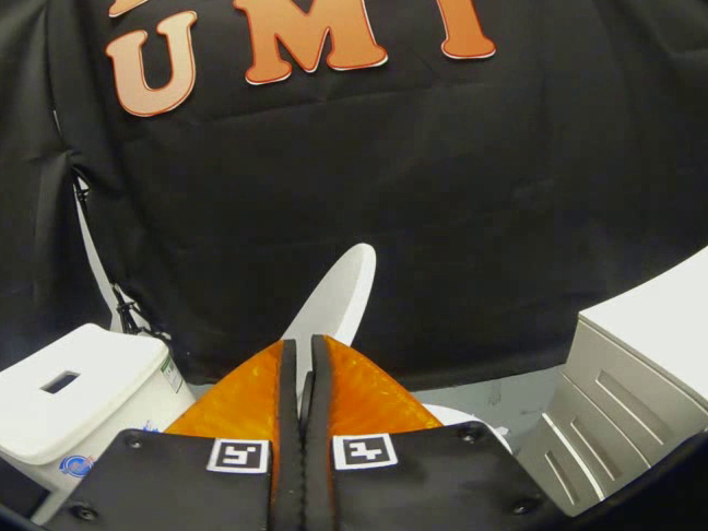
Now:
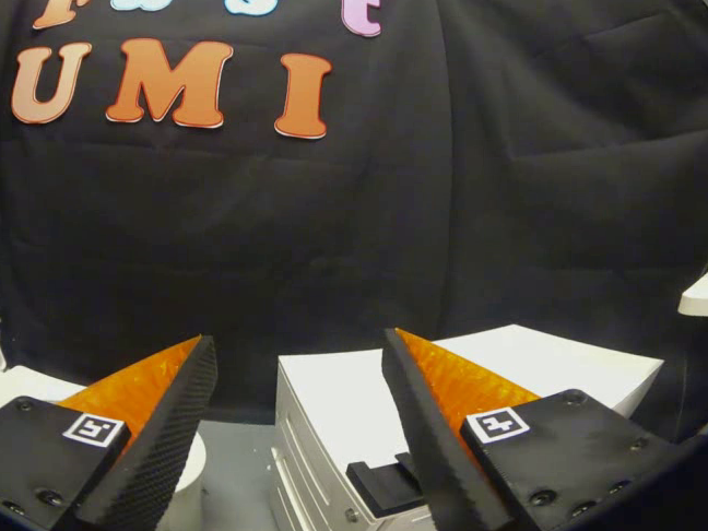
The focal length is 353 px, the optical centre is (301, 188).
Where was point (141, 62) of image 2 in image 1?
[266, 14]
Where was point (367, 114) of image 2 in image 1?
[528, 26]
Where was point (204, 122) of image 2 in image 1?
[367, 61]
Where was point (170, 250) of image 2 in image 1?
[370, 213]
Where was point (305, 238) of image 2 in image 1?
[510, 170]
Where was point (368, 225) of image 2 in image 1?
[563, 145]
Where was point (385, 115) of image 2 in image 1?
[542, 25]
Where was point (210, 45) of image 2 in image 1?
out of view
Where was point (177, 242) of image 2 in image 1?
[375, 202]
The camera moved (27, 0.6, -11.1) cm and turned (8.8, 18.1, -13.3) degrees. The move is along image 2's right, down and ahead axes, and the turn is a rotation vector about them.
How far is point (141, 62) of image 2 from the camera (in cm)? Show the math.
Same point in image 1: (266, 14)
Lens distortion: too large to triangulate
Estimated depth ≈ 105.6 cm
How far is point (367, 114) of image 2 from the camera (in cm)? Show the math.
Same point in image 1: (528, 26)
Lens distortion: too large to triangulate
Estimated depth ≈ 114.5 cm
